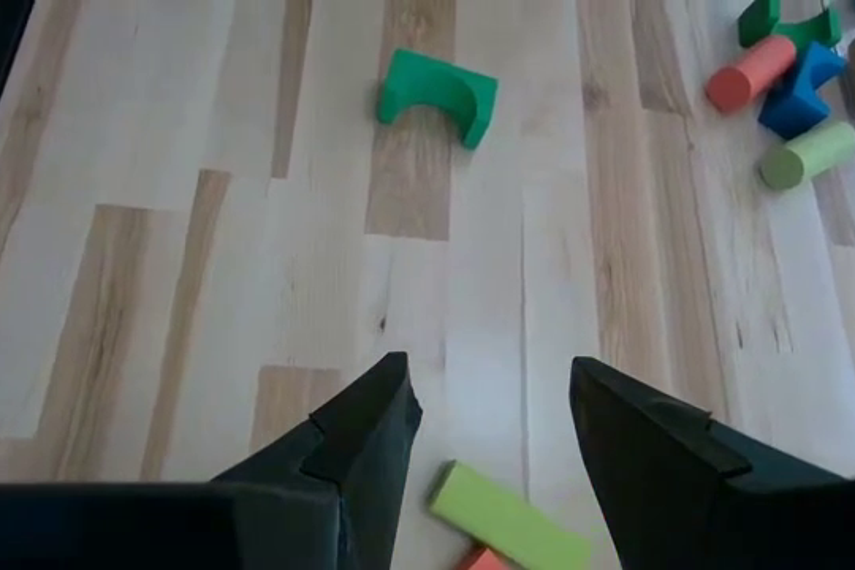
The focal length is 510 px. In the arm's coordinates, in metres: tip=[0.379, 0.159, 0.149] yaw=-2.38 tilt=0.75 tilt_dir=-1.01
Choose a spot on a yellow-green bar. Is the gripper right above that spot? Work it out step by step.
Yellow-green bar: at (512, 518)
Spot straight below the gripper: (411, 438)
Error right in the picture ≈ 0.046 m
Error up in the picture ≈ -0.036 m
Picture right, in the arm's axes = (cos(yaw), sin(yaw)) = (cos(-2.38), sin(-2.38)) = (-0.724, -0.690)
Picture up, in the arm's axes = (-sin(yaw), cos(yaw)) = (0.690, -0.724)
Move = error right × picture right + error up × picture up = 0.046 × (-0.724, -0.690) + (-0.036) × (0.690, -0.724) = (-0.058, -0.006) m
Goal = tip + move = (0.379, 0.159) + (-0.058, -0.006) = (0.321, 0.153) m
Distance to move = √((-0.058)² + (-0.006)²) = 0.058 m
Lined up (within 0.02 m)? 0.058 ≥ 0.02, so no
